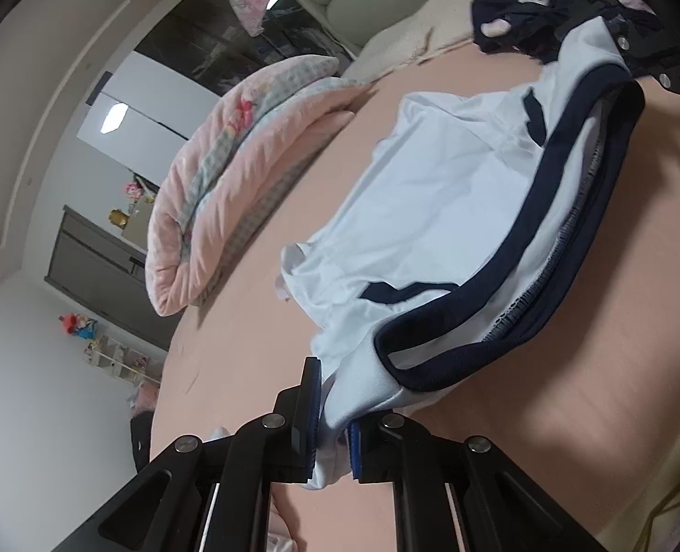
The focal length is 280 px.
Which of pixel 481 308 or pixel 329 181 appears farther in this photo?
pixel 329 181

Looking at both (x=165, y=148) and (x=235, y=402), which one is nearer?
(x=235, y=402)

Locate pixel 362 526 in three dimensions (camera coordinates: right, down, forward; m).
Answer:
(0.017, 0.166, 0.134)

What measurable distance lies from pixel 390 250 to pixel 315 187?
15.48 inches

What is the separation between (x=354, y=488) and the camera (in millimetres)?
160

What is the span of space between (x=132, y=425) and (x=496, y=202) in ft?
8.05

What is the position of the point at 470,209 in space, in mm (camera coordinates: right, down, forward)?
(98, -51, 194)

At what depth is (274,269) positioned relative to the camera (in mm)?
532

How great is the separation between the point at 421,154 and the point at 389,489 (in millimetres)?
338

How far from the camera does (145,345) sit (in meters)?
2.27

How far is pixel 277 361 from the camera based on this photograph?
1.118ft

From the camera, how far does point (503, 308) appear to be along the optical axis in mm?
98

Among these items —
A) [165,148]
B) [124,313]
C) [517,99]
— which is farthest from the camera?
[124,313]

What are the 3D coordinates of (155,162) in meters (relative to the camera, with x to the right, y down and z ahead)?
(-1.296, -0.828, 1.583)

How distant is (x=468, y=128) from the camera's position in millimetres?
264

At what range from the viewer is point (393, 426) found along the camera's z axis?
74 mm

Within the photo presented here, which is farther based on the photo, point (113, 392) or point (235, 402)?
point (113, 392)

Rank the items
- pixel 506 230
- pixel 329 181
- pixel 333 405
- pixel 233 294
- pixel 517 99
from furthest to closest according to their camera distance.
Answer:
pixel 233 294 → pixel 329 181 → pixel 517 99 → pixel 506 230 → pixel 333 405

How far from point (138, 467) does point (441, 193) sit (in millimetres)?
2252

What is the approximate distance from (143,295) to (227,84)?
200.8 centimetres

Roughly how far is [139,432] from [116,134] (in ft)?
7.11

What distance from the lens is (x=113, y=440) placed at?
132.5 centimetres

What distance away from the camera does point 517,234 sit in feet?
0.35
